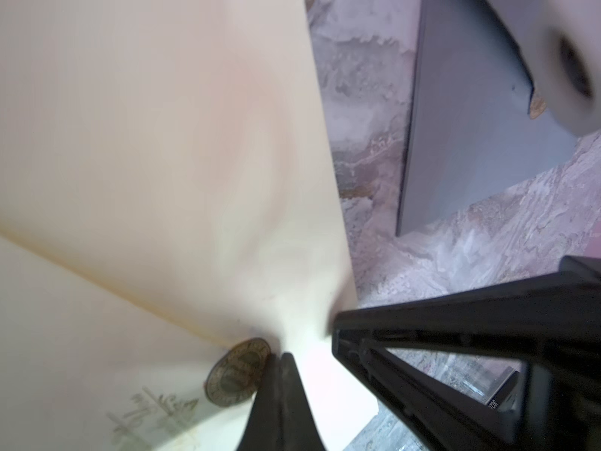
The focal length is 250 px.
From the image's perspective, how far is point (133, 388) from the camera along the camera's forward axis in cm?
6.8

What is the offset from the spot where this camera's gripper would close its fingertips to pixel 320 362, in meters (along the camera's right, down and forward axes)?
(0.016, 0.009, 0.021)

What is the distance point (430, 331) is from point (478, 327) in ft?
0.049

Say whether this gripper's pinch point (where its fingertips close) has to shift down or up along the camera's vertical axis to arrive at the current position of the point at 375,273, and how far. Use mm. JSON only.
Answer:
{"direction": "up", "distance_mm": 28}

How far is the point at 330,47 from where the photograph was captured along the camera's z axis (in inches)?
2.85

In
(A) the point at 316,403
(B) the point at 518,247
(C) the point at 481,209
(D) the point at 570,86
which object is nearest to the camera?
(D) the point at 570,86

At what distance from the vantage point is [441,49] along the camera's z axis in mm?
100

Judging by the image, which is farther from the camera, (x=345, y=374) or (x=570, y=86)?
(x=345, y=374)

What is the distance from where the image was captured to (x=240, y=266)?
76mm

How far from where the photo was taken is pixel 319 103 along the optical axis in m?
0.076

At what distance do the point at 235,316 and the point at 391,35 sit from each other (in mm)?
99

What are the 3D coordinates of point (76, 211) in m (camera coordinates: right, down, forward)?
(-0.047, -0.003, 0.049)

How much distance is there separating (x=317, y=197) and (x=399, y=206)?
0.154ft

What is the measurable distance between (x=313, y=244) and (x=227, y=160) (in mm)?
43

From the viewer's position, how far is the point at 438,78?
0.341 ft

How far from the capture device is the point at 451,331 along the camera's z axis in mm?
78

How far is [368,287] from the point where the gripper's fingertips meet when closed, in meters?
0.051

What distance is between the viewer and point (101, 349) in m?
0.060

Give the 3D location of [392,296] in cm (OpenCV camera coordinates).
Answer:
(4.7, 3.4, 13.6)

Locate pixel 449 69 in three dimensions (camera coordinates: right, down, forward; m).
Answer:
(0.059, -0.059, 0.106)

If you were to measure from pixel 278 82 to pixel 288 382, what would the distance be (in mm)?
81

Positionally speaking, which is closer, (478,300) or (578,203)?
(478,300)

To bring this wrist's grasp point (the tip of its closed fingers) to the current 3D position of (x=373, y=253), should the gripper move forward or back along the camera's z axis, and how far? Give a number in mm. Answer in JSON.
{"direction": "forward", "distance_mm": 19}

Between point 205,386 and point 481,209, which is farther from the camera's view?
point 481,209

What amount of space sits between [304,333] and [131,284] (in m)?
0.068

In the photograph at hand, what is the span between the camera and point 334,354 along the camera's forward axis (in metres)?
0.106

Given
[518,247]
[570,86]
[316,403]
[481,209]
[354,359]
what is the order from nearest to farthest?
[570,86]
[354,359]
[316,403]
[481,209]
[518,247]
